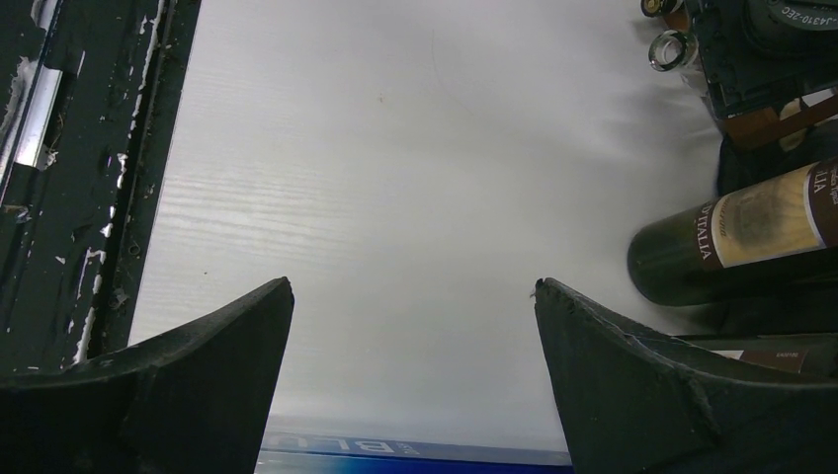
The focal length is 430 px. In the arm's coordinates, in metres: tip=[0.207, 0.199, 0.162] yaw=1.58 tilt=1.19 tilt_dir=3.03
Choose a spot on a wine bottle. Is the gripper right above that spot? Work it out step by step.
Wine bottle: pixel (749, 244)
Spot straight below the gripper: (349, 322)
Gap right in the image ~ 0.230 m
Gap up in the image ~ 0.046 m
Image right, in the arm's axes = (cos(yaw), sin(yaw)) = (cos(1.58), sin(1.58)) = (-0.009, 1.000)
Image up, in the arm's axes = (-sin(yaw), cos(yaw)) = (-1.000, -0.009)
Move = gap right * image right + gap up * image up = 0.230 * (-0.009, 1.000) + 0.046 * (-1.000, -0.009) = (-0.048, 0.230) m
Target = tip + move = (0.207, 0.199) + (-0.048, 0.230) = (0.159, 0.429) m
Distance to move = sqrt((-0.048)**2 + 0.230**2) = 0.235 m
Lined up (within 0.02 m)? 0.235 >= 0.02, so no
